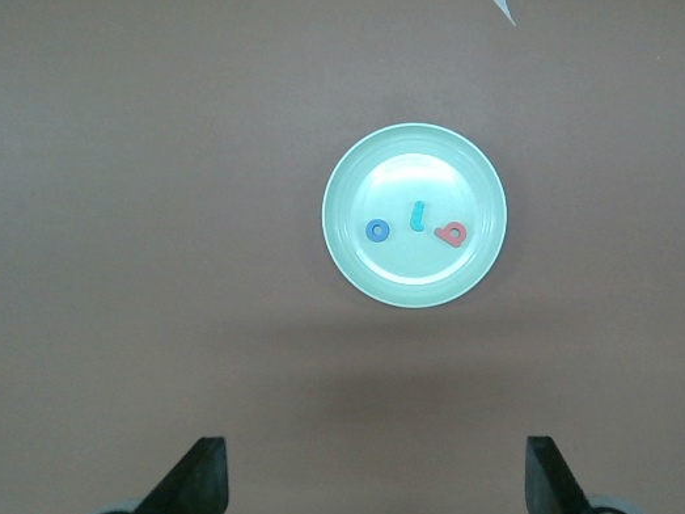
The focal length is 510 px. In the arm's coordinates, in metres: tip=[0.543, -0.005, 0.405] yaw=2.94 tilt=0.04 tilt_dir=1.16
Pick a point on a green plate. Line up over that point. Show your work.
Green plate: at (413, 207)
Where the gripper would land: (404, 264)
Gap right in the picture ~ 0.011 m
Gap up in the picture ~ 0.063 m
Picture right, in the arm's axes = (cos(yaw), sin(yaw)) = (cos(2.94), sin(2.94)) = (-0.980, 0.200)
Picture up, in the arm's axes = (-sin(yaw), cos(yaw)) = (-0.200, -0.980)
Move = gap right * picture right + gap up * picture up = 0.011 * (-0.980, 0.200) + 0.063 * (-0.200, -0.980) = (-0.023, -0.060) m
New position = tip + move = (0.543, -0.005) + (-0.023, -0.060) = (0.520, -0.065) m
Length of the move = sqrt((-0.023)**2 + (-0.060)**2) = 0.064 m
Lined up before the move (within 0.02 m)? 0.064 >= 0.02, so no
